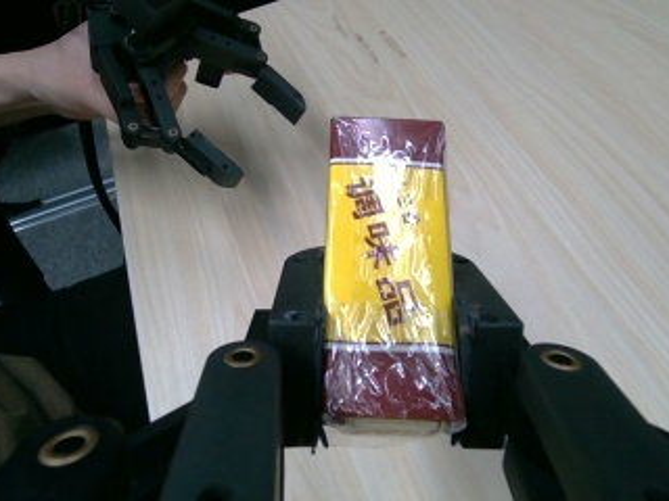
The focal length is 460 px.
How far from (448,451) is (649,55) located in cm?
37.9

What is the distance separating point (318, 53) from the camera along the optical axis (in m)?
0.46

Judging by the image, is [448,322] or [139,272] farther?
[139,272]

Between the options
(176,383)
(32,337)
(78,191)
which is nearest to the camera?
(176,383)

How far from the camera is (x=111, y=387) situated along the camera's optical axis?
0.40m

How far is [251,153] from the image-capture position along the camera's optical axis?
38.8cm

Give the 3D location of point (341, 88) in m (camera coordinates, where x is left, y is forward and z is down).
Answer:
(-0.007, 0.421, -0.150)

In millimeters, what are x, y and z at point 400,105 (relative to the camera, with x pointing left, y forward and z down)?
(-58, 399, -128)

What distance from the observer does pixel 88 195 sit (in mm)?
1245

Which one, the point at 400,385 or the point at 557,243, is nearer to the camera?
the point at 400,385

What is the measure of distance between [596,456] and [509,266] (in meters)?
0.27

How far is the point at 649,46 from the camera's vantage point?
40.0 cm

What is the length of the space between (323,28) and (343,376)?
47.7 centimetres

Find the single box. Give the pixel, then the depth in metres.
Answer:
[385,261], 0.086 metres

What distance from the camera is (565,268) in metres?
0.30

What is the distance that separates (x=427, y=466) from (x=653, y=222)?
0.22 meters

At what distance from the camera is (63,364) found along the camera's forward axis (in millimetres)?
404

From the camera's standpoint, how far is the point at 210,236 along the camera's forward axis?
1.133 feet
